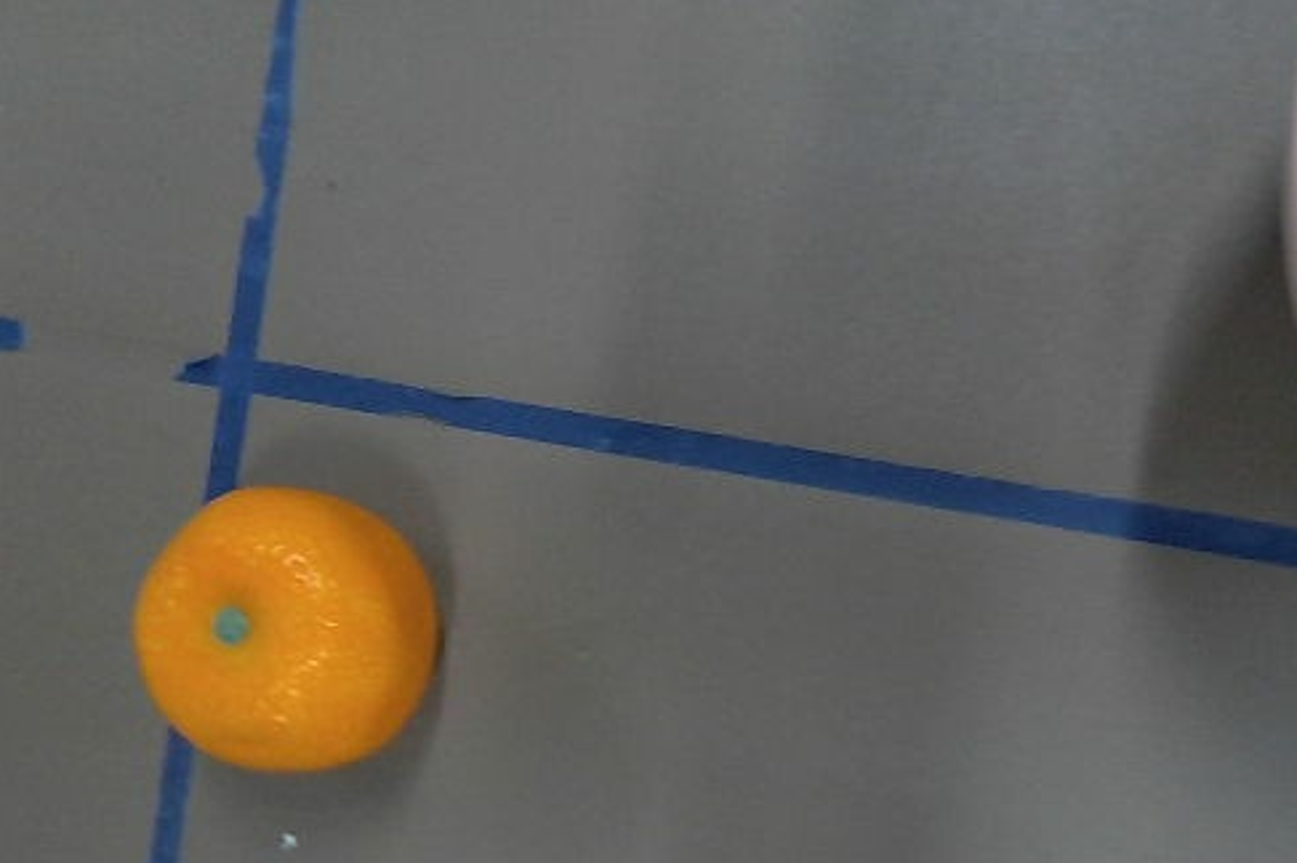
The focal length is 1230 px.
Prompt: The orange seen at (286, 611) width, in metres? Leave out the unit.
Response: 0.074

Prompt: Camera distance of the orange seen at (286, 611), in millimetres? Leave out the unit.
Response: 303

